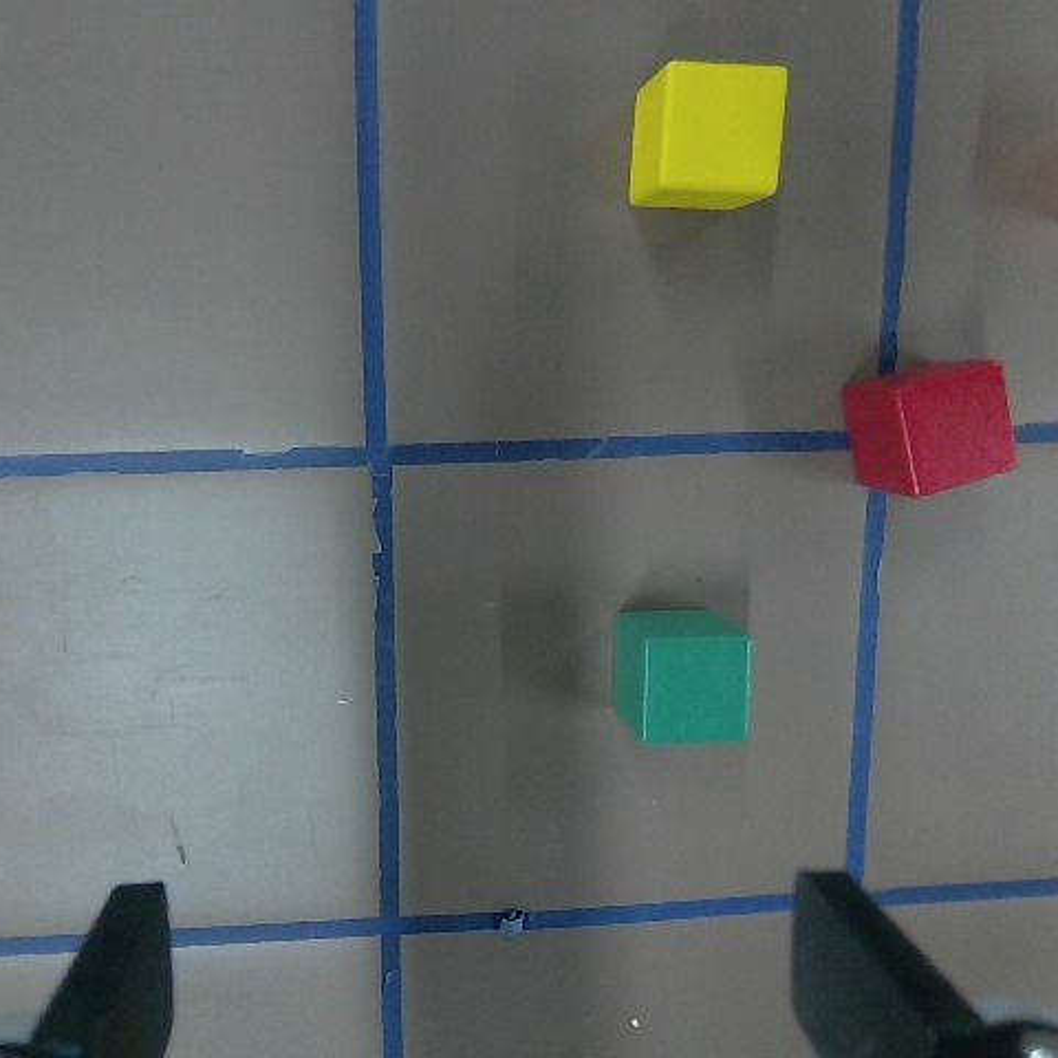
distance from camera to the yellow cube located at (x=708, y=120)?
A. 0.718 meters
B. 1.240 meters
C. 0.416 meters
D. 0.241 meters
C
Ignore everything else; how wide is the green cube located at (x=679, y=660)?
A. 0.061 meters
B. 0.032 meters
C. 0.009 meters
D. 0.017 meters
A
How far does the green cube located at (x=679, y=660) sit from the yellow cube located at (x=708, y=120)?
A. 0.503 meters
B. 1.098 meters
C. 0.230 meters
C
Hey, how wide's the yellow cube located at (x=708, y=120)?
A. 0.171 meters
B. 0.102 meters
C. 0.061 meters
C
